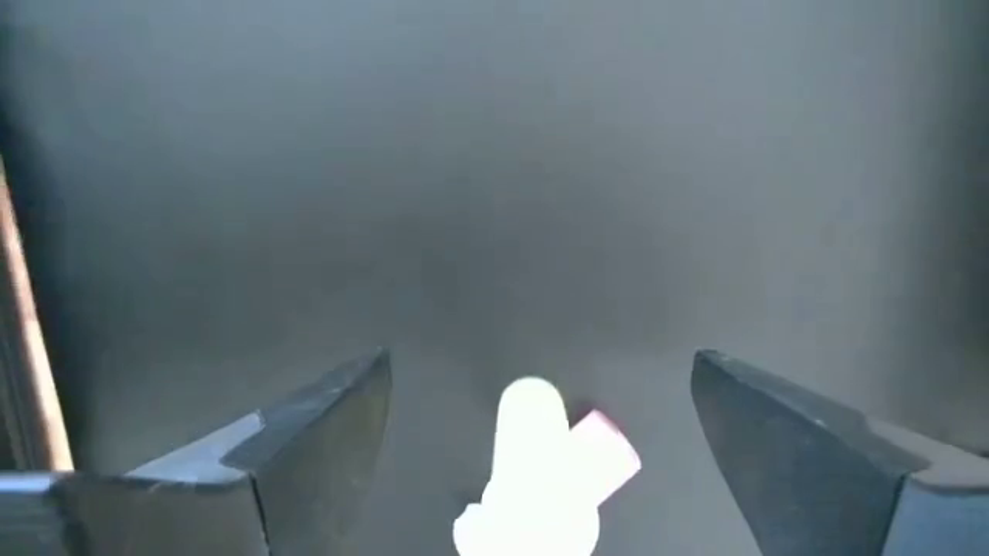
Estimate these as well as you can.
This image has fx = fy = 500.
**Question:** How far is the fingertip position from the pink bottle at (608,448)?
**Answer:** 9.2 cm

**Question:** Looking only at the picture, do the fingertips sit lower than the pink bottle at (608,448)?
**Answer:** no

